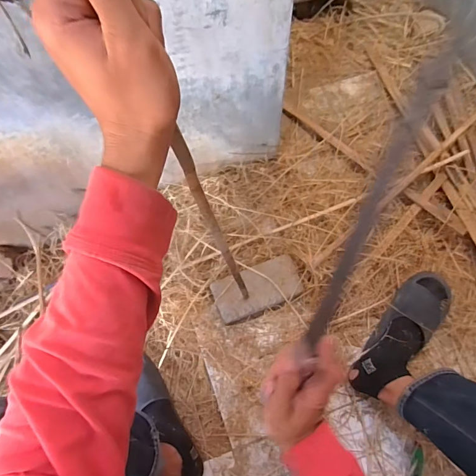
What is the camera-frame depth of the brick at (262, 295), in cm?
87.1
